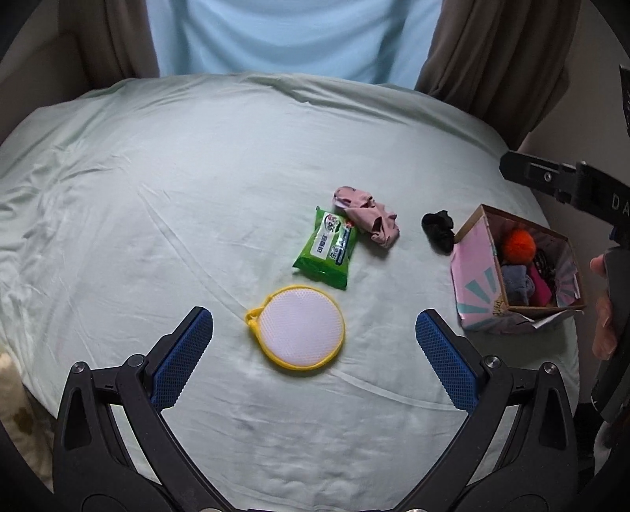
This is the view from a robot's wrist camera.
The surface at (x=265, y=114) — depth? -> The camera is 0.554 metres from the surface at (x=265, y=114).
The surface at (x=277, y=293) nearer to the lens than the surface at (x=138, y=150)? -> Yes
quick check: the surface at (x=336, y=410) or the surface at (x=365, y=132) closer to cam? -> The surface at (x=336, y=410) is in front.
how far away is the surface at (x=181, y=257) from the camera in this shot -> About 0.338 metres from the camera.
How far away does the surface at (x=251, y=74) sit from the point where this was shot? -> It's roughly 0.651 metres from the lens.
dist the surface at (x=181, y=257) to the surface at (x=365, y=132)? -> Close to 0.500 metres.
